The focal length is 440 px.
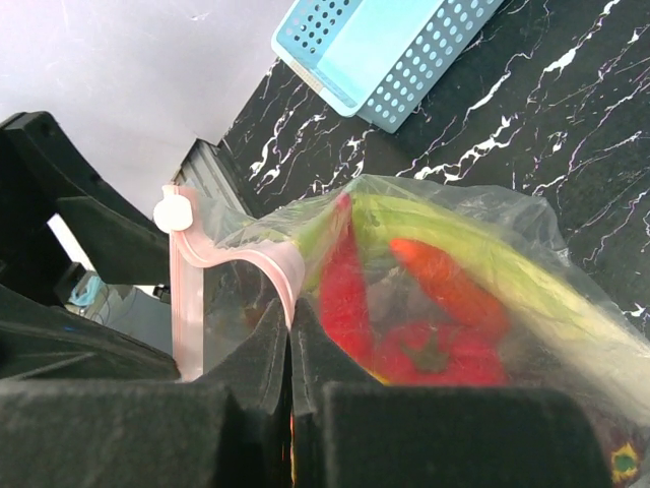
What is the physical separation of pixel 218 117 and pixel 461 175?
466mm

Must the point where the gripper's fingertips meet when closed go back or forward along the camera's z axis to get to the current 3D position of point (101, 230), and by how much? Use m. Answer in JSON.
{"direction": "forward", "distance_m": 0.074}

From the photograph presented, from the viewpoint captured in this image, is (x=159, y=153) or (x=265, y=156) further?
(x=159, y=153)

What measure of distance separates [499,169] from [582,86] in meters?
0.097

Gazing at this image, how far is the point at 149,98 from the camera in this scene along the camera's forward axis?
68.5 centimetres

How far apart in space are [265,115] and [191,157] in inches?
7.69

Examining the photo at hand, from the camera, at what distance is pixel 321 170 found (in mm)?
589

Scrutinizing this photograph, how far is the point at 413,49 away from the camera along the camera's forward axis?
1.465 ft

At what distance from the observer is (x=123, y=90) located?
2.146ft

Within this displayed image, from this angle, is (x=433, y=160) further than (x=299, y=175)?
No

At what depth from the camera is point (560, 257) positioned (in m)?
0.387

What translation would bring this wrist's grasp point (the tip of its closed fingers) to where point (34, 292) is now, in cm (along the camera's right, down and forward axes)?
(-13.1, 0.3, 5.7)

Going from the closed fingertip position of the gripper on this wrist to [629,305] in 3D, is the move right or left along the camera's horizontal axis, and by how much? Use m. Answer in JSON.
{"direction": "right", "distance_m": 0.247}

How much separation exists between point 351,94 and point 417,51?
0.455ft

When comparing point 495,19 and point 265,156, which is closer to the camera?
point 495,19

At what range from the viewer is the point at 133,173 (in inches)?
29.99

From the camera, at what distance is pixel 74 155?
21.5 cm

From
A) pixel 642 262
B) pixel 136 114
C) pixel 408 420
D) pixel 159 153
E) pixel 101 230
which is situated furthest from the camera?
pixel 159 153

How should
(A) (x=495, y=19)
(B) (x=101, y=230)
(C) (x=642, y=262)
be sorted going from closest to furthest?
(B) (x=101, y=230) < (C) (x=642, y=262) < (A) (x=495, y=19)

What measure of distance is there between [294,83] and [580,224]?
0.440m

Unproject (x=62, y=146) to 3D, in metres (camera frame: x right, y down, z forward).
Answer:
(-0.131, -0.048, 0.210)

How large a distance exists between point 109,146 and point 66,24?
196 millimetres

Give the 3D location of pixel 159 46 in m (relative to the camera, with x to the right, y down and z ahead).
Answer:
(-0.245, -0.293, 0.638)

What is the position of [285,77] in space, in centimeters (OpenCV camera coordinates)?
(-6.1, -25.6, 67.7)

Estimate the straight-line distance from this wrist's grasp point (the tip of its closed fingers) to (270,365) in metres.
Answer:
0.062

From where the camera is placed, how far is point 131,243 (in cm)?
22.5

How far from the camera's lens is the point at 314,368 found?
0.085 metres
